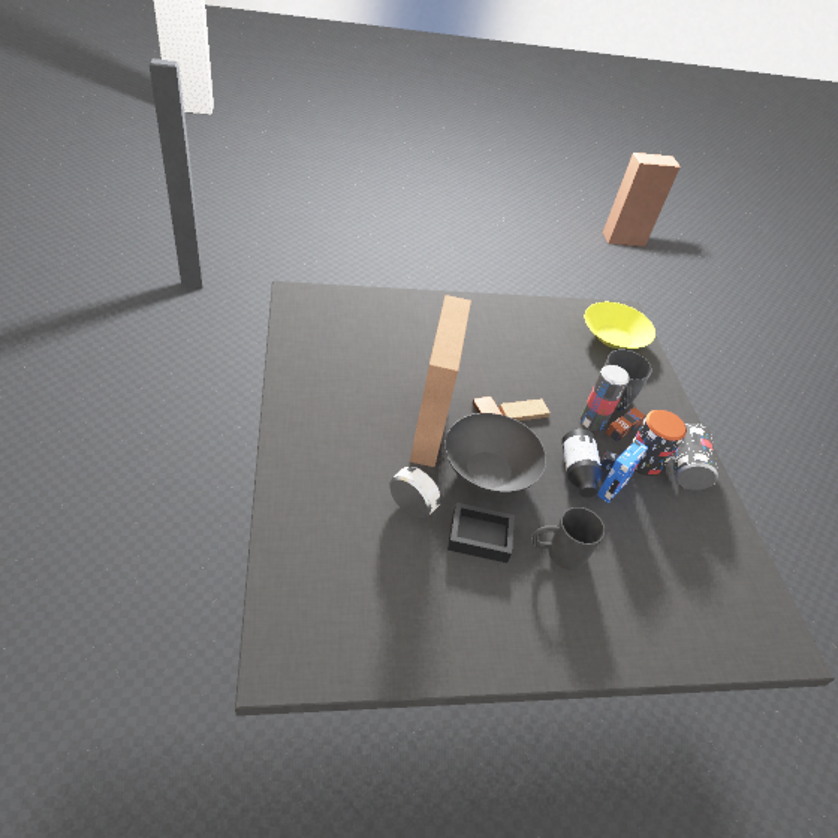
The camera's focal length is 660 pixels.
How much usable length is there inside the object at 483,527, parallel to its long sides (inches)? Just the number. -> 3.2
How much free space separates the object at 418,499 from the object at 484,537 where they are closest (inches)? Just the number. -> 1.1
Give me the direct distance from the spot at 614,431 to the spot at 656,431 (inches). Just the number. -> 4.8
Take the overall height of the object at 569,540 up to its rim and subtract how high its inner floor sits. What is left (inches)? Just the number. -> 3.1
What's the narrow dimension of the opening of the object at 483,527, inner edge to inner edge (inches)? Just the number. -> 2.3
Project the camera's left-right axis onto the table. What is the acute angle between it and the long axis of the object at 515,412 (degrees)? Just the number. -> 17
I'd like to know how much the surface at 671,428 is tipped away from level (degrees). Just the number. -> 1
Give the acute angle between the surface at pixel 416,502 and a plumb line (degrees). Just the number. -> 1
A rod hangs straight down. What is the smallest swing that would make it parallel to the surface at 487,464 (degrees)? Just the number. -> 90
